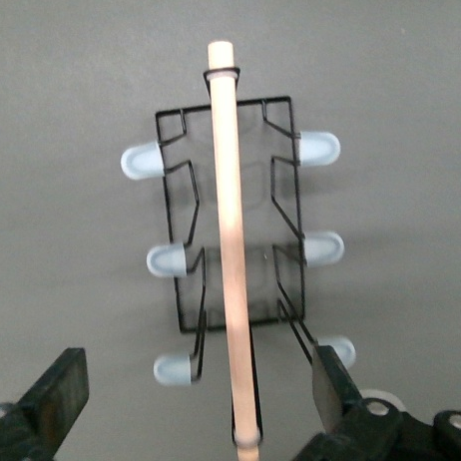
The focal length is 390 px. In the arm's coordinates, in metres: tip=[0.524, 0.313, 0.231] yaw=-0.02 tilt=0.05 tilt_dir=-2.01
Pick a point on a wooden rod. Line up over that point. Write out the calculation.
Wooden rod: pixel (221, 51)
Spot straight below the gripper: (220, 257)
Gap right in the picture ≈ 0.010 m
Gap up in the picture ≈ 0.144 m
Picture right, in the arm's axes = (cos(yaw), sin(yaw)) = (cos(-0.02), sin(-0.02)) = (1.000, -0.020)
Picture up, in the arm's axes = (-sin(yaw), cos(yaw)) = (0.020, 1.000)
Move = gap right * picture right + gap up * picture up = 0.010 * (1.000, -0.020) + 0.144 * (0.020, 1.000) = (0.013, 0.144) m
Goal = tip + move = (0.524, 0.313) + (0.013, 0.144) = (0.537, 0.457) m
Distance to move = sqrt(0.013^2 + 0.144^2) = 0.145 m
Lined up before the move (within 0.02 m)? 0.145 >= 0.02, so no
